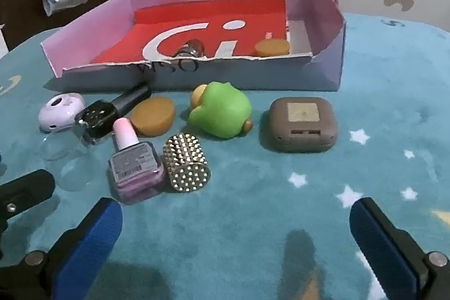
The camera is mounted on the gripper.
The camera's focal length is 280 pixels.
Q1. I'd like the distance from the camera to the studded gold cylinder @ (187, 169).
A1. 15.9 centimetres

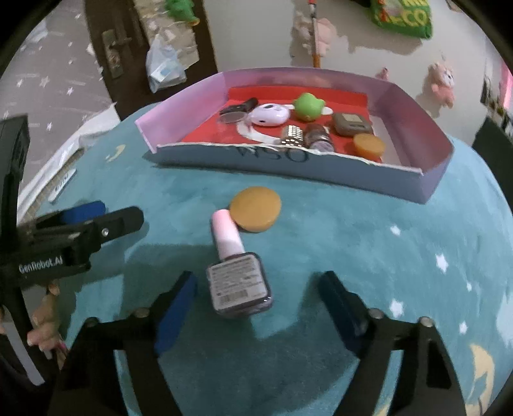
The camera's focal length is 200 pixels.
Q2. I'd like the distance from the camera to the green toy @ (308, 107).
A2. 22.5 centimetres

